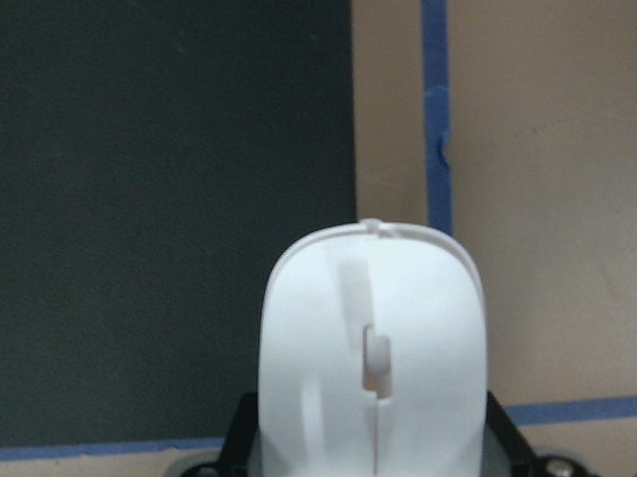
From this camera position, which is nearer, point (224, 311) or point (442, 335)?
point (442, 335)

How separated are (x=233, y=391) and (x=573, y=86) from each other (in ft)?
0.61

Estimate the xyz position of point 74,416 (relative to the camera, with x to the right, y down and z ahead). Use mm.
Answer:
(-100, 74, 217)

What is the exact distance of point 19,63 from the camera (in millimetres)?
192

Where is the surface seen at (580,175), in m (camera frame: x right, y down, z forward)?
(0.107, -0.026, 0.209)

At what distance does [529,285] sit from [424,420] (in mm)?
109

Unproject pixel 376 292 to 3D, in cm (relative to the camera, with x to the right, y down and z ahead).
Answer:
(1.4, 1.3, 12.6)

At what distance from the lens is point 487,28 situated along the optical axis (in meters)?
0.20

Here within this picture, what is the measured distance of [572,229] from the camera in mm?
213

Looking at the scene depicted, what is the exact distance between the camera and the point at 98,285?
20.8 cm

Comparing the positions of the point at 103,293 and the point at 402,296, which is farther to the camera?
the point at 103,293

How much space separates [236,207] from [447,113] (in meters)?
0.09

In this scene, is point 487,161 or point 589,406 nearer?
point 487,161

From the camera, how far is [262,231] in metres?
0.21

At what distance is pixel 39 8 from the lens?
18.9cm

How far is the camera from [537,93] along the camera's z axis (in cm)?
20.2

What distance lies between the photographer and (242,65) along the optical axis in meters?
0.20

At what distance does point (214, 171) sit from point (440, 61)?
0.321 ft

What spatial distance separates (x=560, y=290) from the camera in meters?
0.22

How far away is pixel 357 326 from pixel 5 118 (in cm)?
15.9

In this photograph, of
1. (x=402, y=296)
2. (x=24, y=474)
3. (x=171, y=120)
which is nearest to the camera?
(x=402, y=296)

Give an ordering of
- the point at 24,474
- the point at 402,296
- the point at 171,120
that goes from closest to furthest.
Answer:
the point at 402,296 < the point at 171,120 < the point at 24,474

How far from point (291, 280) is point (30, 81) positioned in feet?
0.45
